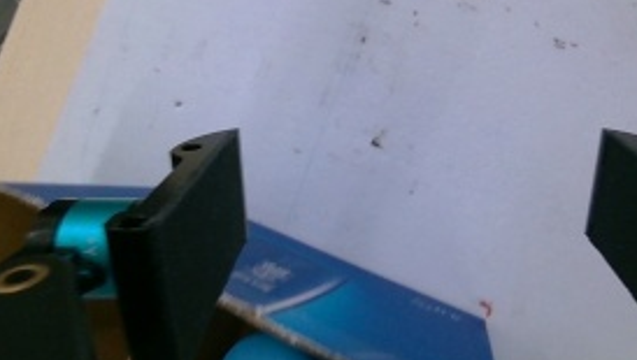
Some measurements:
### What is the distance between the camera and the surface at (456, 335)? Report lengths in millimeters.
269 mm.

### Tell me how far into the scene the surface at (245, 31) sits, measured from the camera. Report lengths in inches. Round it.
15 in.

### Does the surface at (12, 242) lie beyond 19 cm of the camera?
Yes.

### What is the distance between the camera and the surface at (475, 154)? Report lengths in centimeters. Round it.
34 cm.

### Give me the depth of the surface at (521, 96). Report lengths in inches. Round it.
13 in.

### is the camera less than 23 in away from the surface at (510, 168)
Yes.

